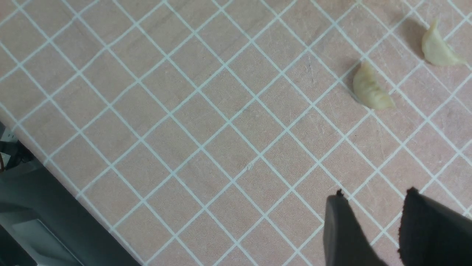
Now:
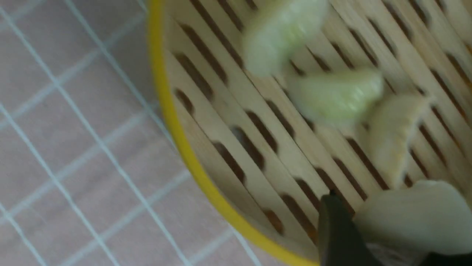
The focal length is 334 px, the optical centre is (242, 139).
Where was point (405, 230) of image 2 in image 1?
on the gripper
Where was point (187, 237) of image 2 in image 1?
[274, 0]
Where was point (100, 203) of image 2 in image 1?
out of view
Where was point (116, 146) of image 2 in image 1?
out of view
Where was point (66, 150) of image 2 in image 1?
out of view
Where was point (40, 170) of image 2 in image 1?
out of view
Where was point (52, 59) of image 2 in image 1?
out of view
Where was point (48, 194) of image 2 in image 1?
out of view
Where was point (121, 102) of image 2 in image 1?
out of view
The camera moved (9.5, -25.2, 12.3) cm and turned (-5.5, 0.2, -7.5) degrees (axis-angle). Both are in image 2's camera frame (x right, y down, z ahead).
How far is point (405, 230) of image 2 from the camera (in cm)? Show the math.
Same point in image 1: it moves with the camera, so can't triangulate
Depth ≈ 10.1 cm
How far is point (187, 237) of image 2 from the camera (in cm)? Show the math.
Same point in image 1: (274, 0)
Lens distortion: small
With the camera's turn undone = (274, 0) rotated by (5.5, -0.2, 7.5) degrees = (295, -33)
Shift in y = -33 − 237 = -270 px
Pixels from centre = -33 − 139 = -172 px
Depth = (focal length × move down − pixels from centre × move ahead) ÷ shift = (334 × (-25.2) − (-172) × 12.3) ÷ (-270) = (-8416.8 − (-2115.6)) ÷ (-270) = -6301.2 ÷ (-270) = 23.3 cm
